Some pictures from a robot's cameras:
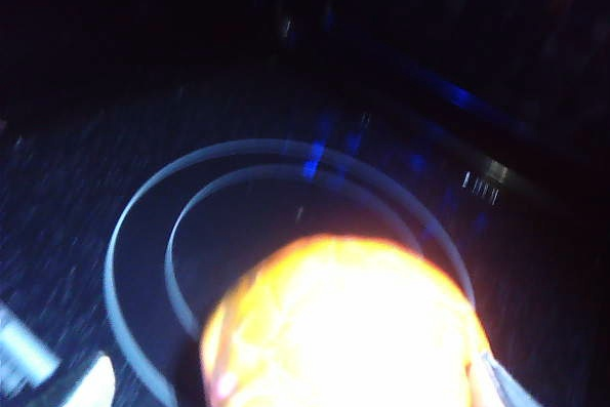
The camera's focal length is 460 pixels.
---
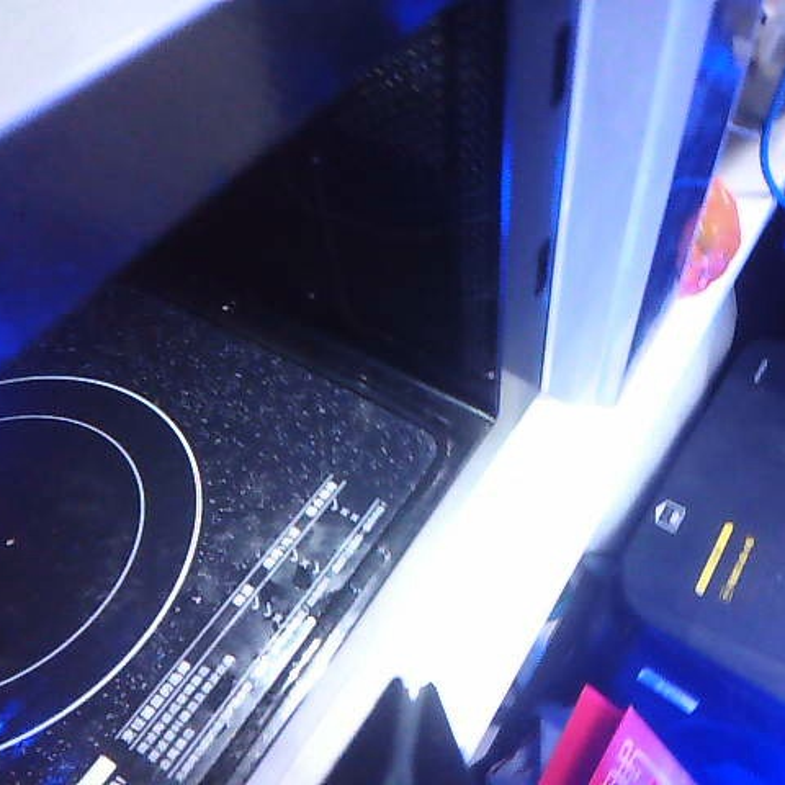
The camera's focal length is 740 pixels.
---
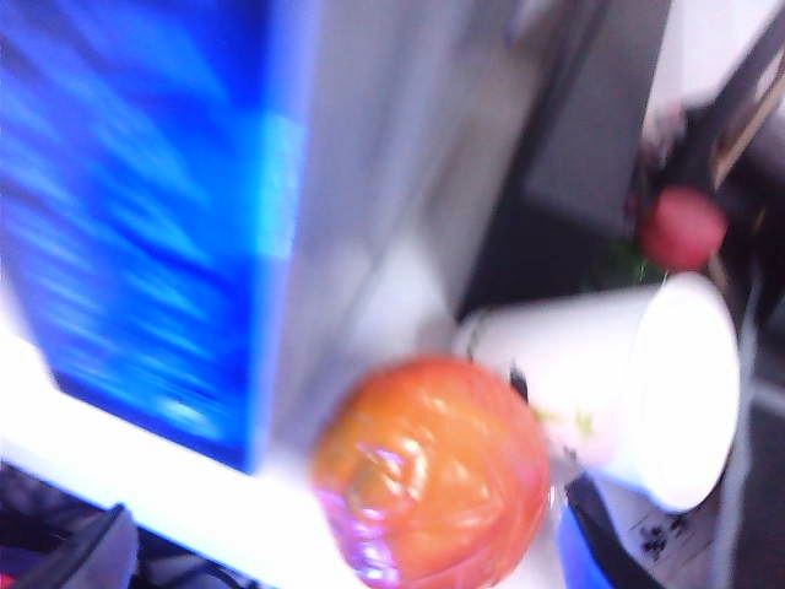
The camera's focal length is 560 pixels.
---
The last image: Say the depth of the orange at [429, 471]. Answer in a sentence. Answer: From the lens, the orange at [429, 471] is about 15.5cm away.
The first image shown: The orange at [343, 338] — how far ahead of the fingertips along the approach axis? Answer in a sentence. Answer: The approach depth from the fingertips to the orange at [343, 338] is about 0.5cm.
